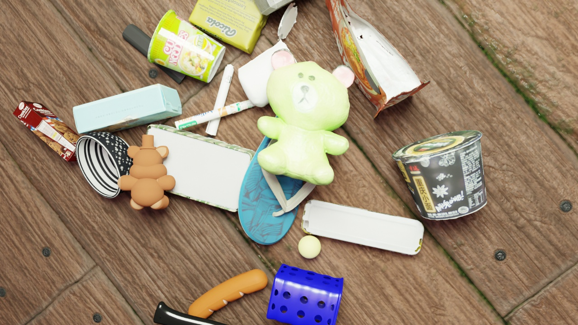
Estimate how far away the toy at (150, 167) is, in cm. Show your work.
Opposite edges: (146, 134), (146, 206)
True size parallel to the image plane ≈ 12.5 cm
Size in the image = 206 - 134 = 72 px
Focal length ≈ 410 px
Depth = focal length × true size / size in the image = 410 × 12.5 / 72 = 71.2 cm
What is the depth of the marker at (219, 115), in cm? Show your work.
Opposite edges: (175, 126), (252, 102)
True size parallel to the image plane ≈ 14.4 cm
Size in the image = √((252 - 175)² + (126 - 102)²) = 81 px
Depth = focal length × true size / size in the image = 410 × 14.4 / 81 = 72.9 cm
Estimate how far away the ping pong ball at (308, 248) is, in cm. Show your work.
Opposite edges: (310, 234), (310, 259)
True size parallel to the image plane ≈ 4.3 cm
Size in the image = 259 - 234 = 25 px
Depth = focal length × true size / size in the image = 410 × 4.3 / 25 = 70.5 cm
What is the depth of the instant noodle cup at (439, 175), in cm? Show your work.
Opposite edges: (392, 158), (482, 158)
True size parallel to the image plane ≈ 14.3 cm
Size in the image = 482 - 392 = 90 px
Depth = focal length × true size / size in the image = 410 × 14.3 / 90 = 65.1 cm
